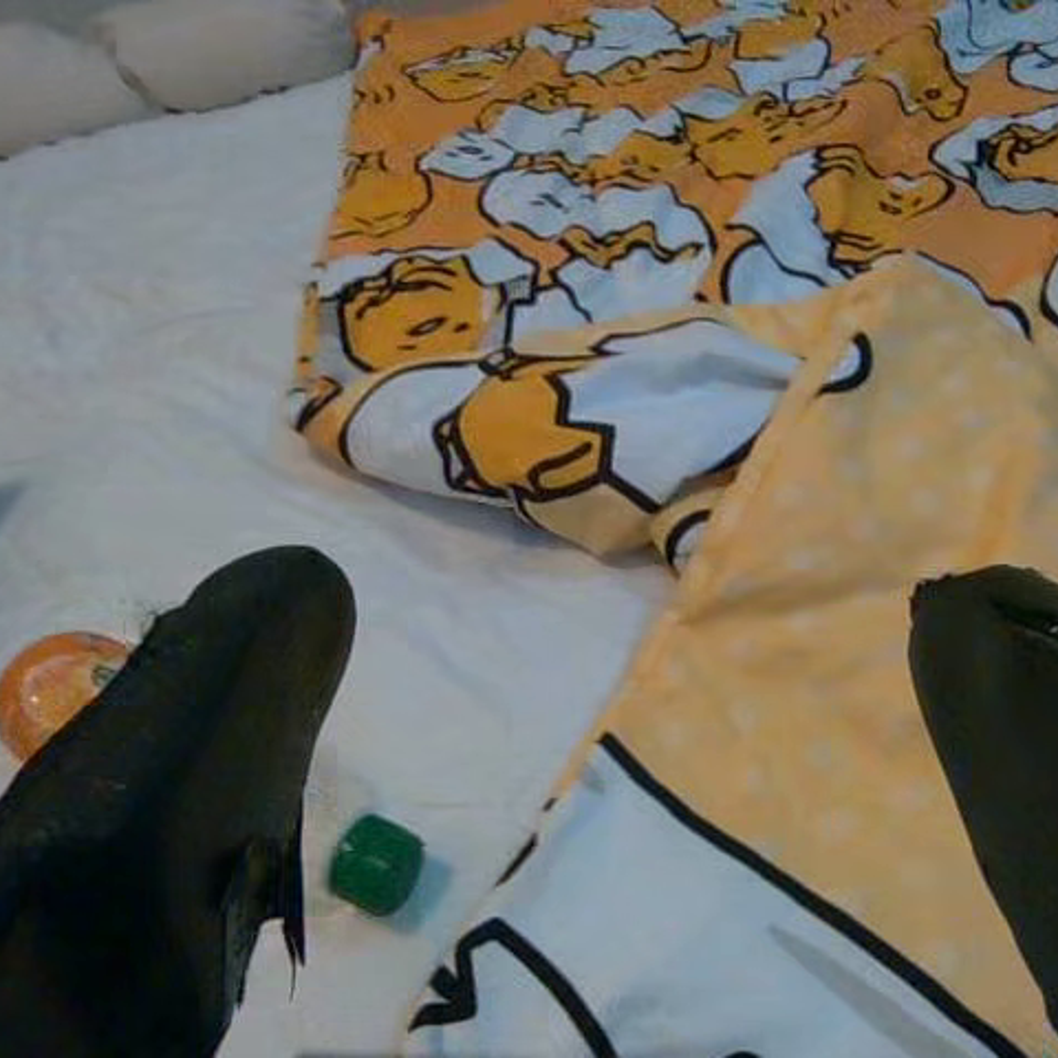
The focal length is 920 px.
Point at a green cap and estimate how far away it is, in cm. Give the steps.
Position in the image: (378, 862)
Edge pixels: (336, 846), (415, 886)
Size in pixels = √((415 - 336)² + (886 - 846)²) = 89 px
Actual size ≈ 2.9 cm
Distance = focal length · actual size / size in pixels = 920 · 2.9 / 89 = 30.0 cm
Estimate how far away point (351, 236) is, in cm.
69.5
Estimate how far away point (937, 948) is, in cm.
27.4
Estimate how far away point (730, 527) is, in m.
0.362
